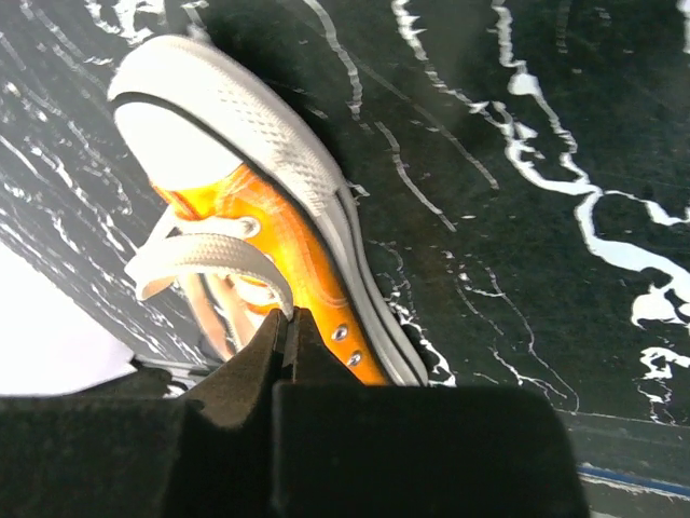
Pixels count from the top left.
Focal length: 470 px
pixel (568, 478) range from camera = 3.1 centimetres
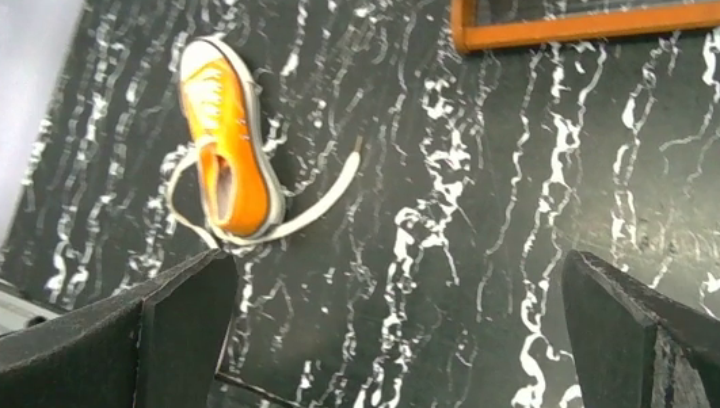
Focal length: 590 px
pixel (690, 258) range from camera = 44.9 centimetres
